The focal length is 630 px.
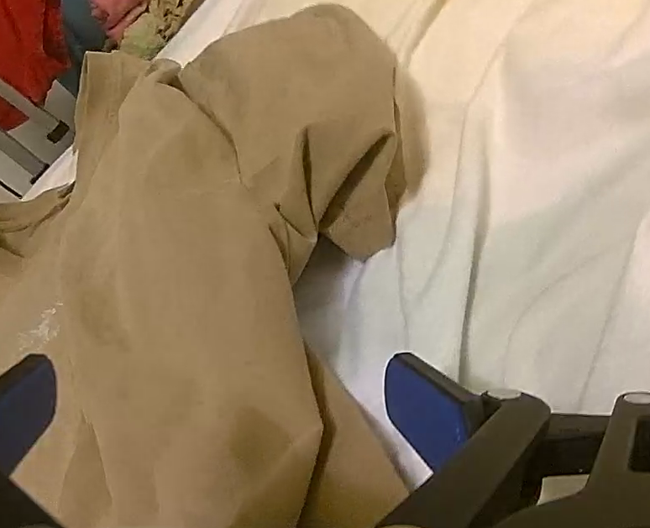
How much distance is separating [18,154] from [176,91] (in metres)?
0.811

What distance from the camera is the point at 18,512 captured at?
2.36 inches

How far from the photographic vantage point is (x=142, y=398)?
0.803 ft

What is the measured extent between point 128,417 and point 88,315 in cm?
7.5

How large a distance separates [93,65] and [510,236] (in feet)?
1.143

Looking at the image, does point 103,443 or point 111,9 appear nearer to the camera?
point 103,443

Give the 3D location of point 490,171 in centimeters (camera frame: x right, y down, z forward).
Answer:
(6.3, -3.4, 22.8)

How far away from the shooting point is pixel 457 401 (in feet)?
0.352

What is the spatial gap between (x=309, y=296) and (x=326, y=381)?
5.6 centimetres

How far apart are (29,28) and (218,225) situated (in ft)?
3.368

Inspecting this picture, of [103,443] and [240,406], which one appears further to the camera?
[103,443]

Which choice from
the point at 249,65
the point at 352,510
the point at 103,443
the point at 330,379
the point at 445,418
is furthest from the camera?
the point at 249,65

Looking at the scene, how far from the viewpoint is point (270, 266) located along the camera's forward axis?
224 mm

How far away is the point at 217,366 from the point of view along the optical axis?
0.746 ft

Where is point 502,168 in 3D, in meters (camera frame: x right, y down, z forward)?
(0.067, -0.034, 0.225)

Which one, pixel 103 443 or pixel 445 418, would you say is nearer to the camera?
pixel 445 418

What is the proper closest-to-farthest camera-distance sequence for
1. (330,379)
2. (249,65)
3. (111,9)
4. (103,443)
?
(330,379) → (103,443) → (249,65) → (111,9)

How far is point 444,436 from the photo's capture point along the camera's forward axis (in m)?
0.110

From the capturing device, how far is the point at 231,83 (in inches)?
12.55

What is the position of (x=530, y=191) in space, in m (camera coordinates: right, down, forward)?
(0.073, -0.024, 0.210)

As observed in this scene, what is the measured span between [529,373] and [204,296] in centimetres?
13.2

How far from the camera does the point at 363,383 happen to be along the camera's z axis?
0.685ft

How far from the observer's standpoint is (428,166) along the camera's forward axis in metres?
0.251
